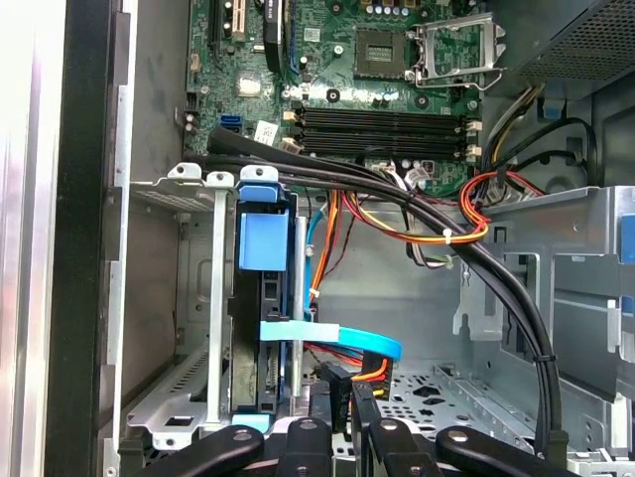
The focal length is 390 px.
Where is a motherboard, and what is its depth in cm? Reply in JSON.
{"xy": [305, 77], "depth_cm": 32.3}
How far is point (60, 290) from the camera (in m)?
0.160
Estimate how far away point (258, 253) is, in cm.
18.0
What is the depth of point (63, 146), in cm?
16.1
